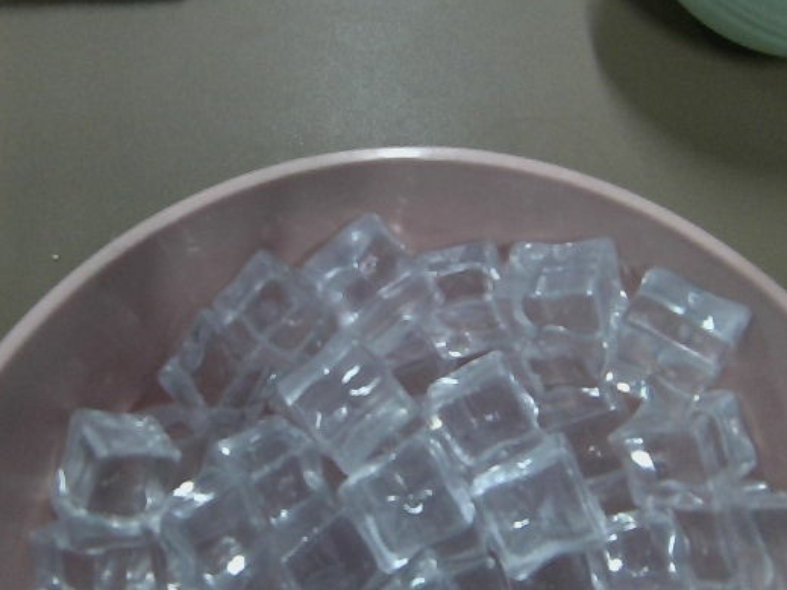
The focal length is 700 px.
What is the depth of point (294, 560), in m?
0.157
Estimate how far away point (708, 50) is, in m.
0.282
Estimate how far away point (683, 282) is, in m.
0.154
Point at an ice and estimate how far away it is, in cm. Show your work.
Pixel: (407, 501)
Endpoints: (361, 528), (456, 472)
Size in pixels = sqrt((456 - 361)^2 + (528 - 472)^2) = 110 px
True size ≈ 2.5 cm
Distance = focal length * true size / size in pixels = 700 * 2.5 / 110 = 15.9 cm
